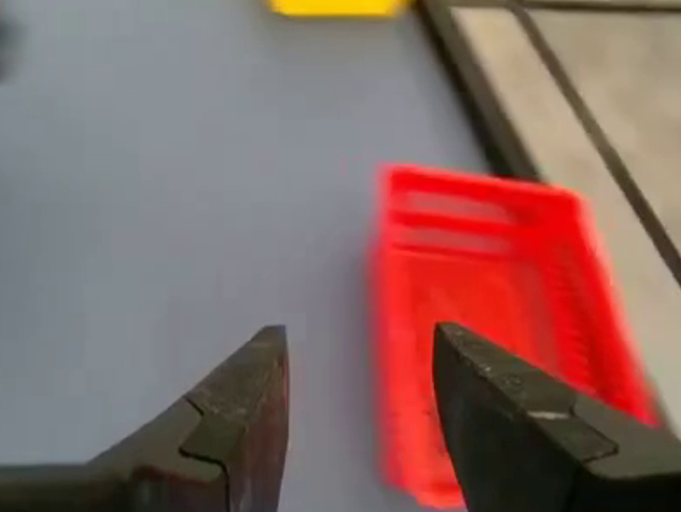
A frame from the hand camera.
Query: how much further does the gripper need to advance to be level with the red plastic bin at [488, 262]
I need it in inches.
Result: 8.2 inches
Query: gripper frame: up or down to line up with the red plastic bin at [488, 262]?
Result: Down
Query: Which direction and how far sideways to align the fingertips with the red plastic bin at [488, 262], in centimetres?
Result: Right by 9.4 centimetres
